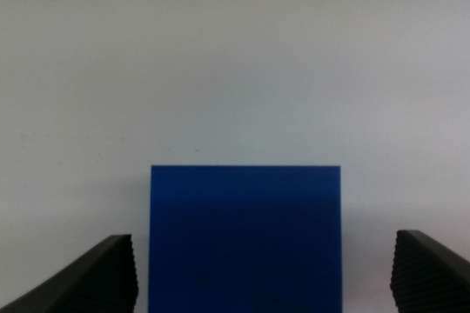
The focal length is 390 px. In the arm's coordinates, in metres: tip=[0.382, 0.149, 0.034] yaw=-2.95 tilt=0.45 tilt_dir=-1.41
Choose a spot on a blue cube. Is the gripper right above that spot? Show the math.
Blue cube: pixel (245, 235)
Where the gripper would land: (269, 264)
Offset right in the picture ≈ -0.007 m
Offset up in the picture ≈ 0.011 m
Picture right, in the arm's axes = (cos(yaw), sin(yaw)) = (cos(-2.95), sin(-2.95)) = (-0.982, -0.190)
Picture up, in the arm's axes = (-sin(yaw), cos(yaw)) = (0.190, -0.982)
Move = offset right * picture right + offset up * picture up = -0.007 * (-0.982, -0.190) + 0.011 * (0.190, -0.982) = (0.009, -0.009) m
New position = tip + move = (0.382, 0.149) + (0.009, -0.009) = (0.391, 0.140) m
Distance to move = sqrt(0.009^2 + (-0.009)^2) = 0.013 m
Lined up (within 0.02 m)? 0.013 < 0.02, so yes
